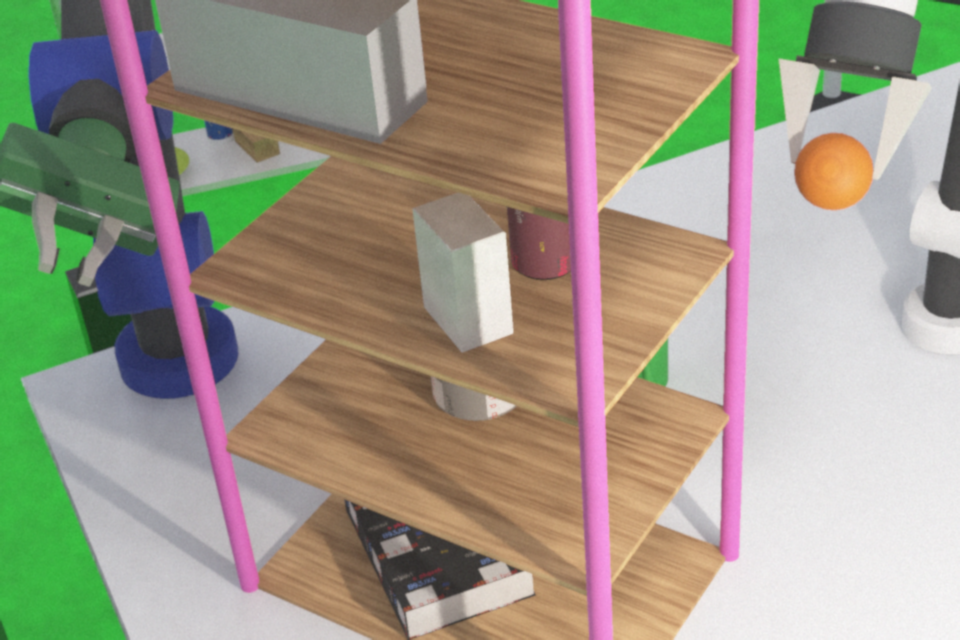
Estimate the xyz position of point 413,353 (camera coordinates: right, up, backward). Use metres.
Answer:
(-0.048, -0.024, -1.179)

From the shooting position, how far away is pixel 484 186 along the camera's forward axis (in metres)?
1.038

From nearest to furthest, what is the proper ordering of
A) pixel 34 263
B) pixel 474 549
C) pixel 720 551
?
pixel 474 549 < pixel 720 551 < pixel 34 263

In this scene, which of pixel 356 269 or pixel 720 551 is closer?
pixel 356 269

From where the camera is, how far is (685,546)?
4.827ft

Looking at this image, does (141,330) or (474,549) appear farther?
(141,330)

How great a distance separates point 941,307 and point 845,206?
0.425m

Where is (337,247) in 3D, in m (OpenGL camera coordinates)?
(-0.113, 0.057, -1.291)

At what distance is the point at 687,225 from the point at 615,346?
2.393 feet

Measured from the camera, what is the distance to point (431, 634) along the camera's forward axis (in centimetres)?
141.2

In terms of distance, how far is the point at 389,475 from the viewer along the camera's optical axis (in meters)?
1.327

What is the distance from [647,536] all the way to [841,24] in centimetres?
50.2

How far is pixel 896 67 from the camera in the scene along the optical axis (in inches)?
48.88

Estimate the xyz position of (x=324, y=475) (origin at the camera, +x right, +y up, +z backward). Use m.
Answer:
(-0.127, -0.127, -1.332)

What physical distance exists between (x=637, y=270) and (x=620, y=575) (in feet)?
1.111

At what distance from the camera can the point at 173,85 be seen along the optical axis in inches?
46.10

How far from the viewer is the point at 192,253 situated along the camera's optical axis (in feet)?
5.300

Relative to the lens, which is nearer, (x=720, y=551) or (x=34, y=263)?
(x=720, y=551)

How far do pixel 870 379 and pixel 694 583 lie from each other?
0.336 metres

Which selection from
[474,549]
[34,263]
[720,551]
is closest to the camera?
[474,549]

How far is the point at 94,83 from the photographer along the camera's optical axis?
1.394 m

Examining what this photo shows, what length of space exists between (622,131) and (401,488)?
385 mm

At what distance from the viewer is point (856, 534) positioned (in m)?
1.475
